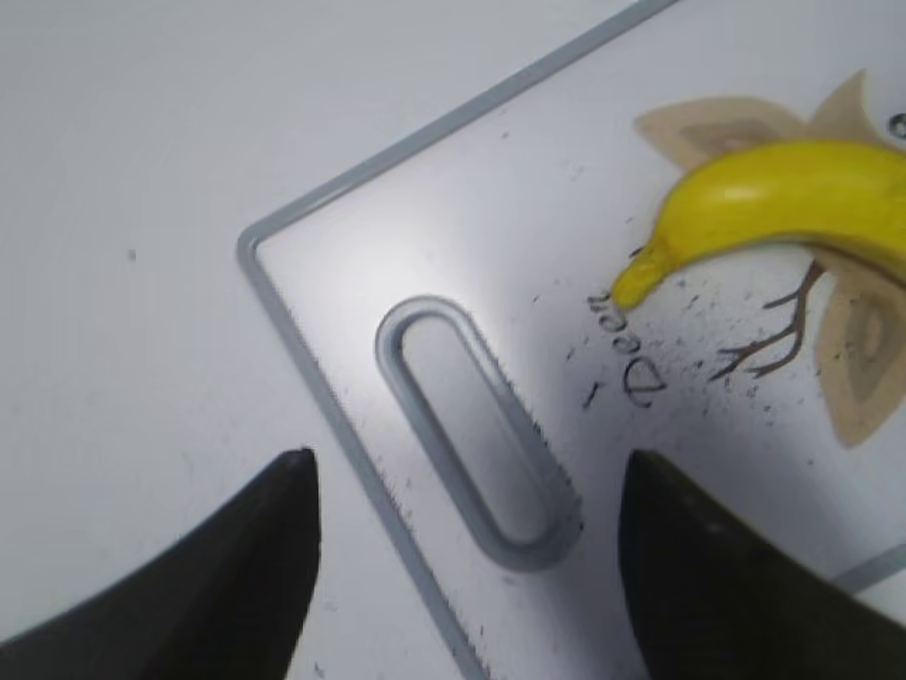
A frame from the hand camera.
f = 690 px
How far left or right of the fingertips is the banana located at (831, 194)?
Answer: 0.113 m to the right.
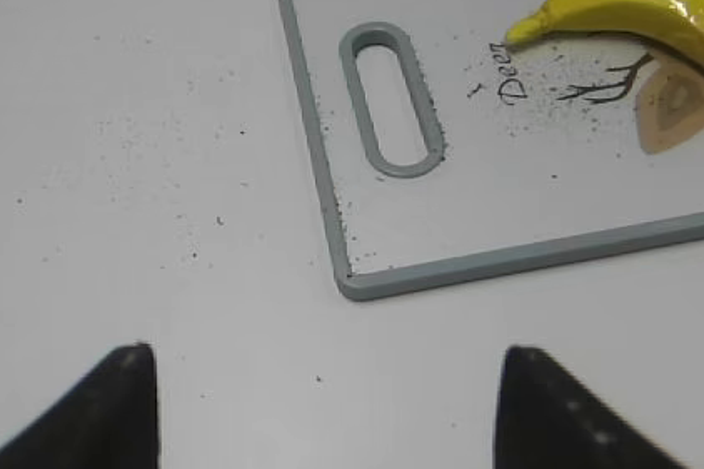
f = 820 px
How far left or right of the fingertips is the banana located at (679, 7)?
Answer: 0.178 m to the right.
